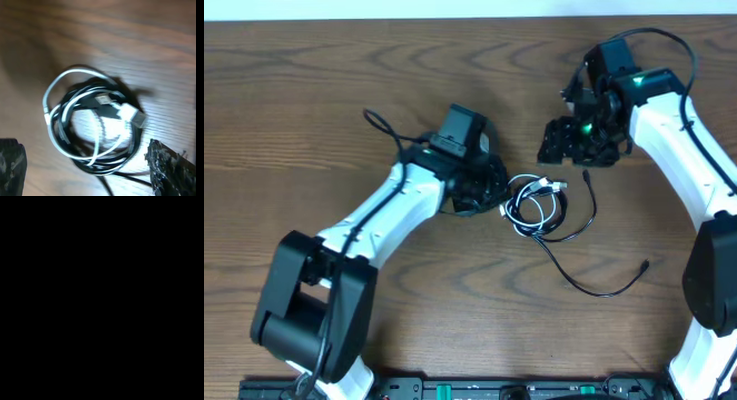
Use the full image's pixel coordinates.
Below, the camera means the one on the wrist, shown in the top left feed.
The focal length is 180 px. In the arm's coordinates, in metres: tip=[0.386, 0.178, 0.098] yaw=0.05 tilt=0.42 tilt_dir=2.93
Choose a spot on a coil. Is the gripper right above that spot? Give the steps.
Coil: at (92, 128)
Spot straight below the gripper: (121, 103)
Offset right in the image ≈ -0.034 m
Offset up in the image ≈ -0.041 m
Image right, in the arm's axes = (cos(yaw), sin(yaw)) = (cos(0.05), sin(0.05)) = (0.999, 0.050)
Image up, in the arm's axes = (-sin(yaw), cos(yaw)) = (-0.050, 0.999)
Move = offset right × image right + offset up × image up = -0.034 × (0.999, 0.050) + (-0.041) × (-0.050, 0.999) = (-0.032, -0.043) m
Goal = tip + move = (0.386, 0.178) + (-0.032, -0.043) = (0.354, 0.135) m
Length of the move = √((-0.032)² + (-0.043)²) = 0.054 m
Lined up (within 0.02 m)? 0.054 ≥ 0.02, so no
